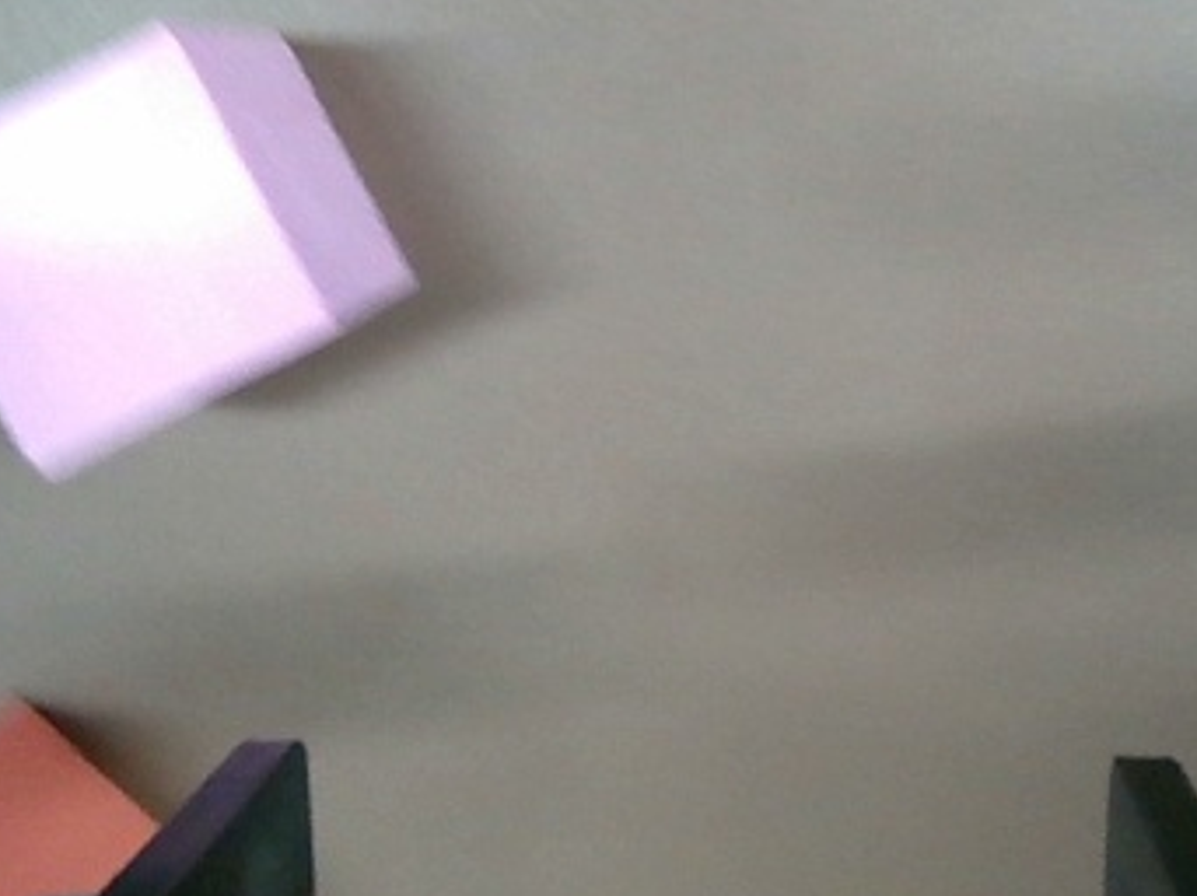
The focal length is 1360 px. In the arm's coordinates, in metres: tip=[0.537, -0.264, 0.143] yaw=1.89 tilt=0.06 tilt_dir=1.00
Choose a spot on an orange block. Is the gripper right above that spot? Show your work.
Orange block: pixel (8, 820)
Where the gripper would land: (724, 495)
Offset right in the image ≈ -0.153 m
Offset up in the image ≈ -0.059 m
Image right, in the arm's axes = (cos(yaw), sin(yaw)) = (cos(1.89), sin(1.89)) = (-0.314, 0.949)
Image up, in the arm's axes = (-sin(yaw), cos(yaw)) = (-0.949, -0.314)
Move = offset right × image right + offset up × image up = -0.153 × (-0.314, 0.949) + (-0.059) × (-0.949, -0.314) = (0.104, -0.127) m
New position = tip + move = (0.537, -0.264) + (0.104, -0.127) = (0.641, -0.391) m
Distance to move = √(0.104² + (-0.127)²) = 0.164 m
Lined up (within 0.02 m)? 0.164 ≥ 0.02, so no
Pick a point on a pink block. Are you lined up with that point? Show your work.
Pink block: pixel (141, 229)
Where the gripper would land: (724, 495)
Offset right in the image ≈ -0.099 m
Offset up in the image ≈ 0.069 m
Image right, in the arm's axes = (cos(yaw), sin(yaw)) = (cos(1.89), sin(1.89)) = (-0.314, 0.949)
Image up, in the arm's axes = (-sin(yaw), cos(yaw)) = (-0.949, -0.314)
Move = offset right × image right + offset up × image up = -0.099 × (-0.314, 0.949) + 0.069 × (-0.949, -0.314) = (-0.034, -0.116) m
New position = tip + move = (0.537, -0.264) + (-0.034, -0.116) = (0.503, -0.380) m
Distance to move = √((-0.034)² + (-0.116)²) = 0.121 m
Lined up (within 0.02 m)? 0.121 ≥ 0.02, so no
